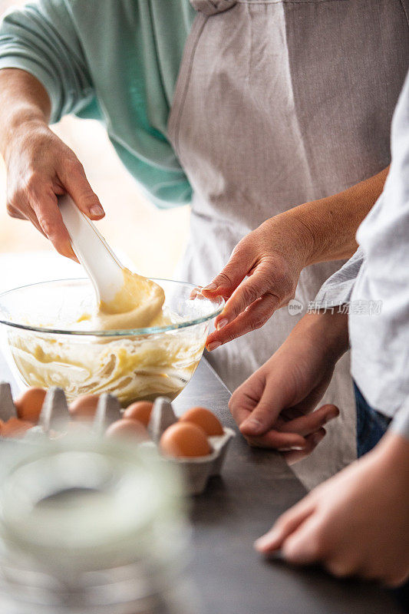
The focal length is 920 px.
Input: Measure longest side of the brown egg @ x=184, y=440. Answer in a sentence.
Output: The estimate for the length of the brown egg @ x=184, y=440 is 4.9 cm.
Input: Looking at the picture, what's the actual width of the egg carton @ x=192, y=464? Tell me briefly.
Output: Width-wise, the egg carton @ x=192, y=464 comes in at 9.6 cm.
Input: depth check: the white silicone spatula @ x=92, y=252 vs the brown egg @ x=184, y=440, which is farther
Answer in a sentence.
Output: Comparing the white silicone spatula @ x=92, y=252 with the brown egg @ x=184, y=440, the object at greater depth is the white silicone spatula.
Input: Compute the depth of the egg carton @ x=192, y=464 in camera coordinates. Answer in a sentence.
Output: Relative to the camera, the egg carton @ x=192, y=464 sits at a depth of 93.1 cm.
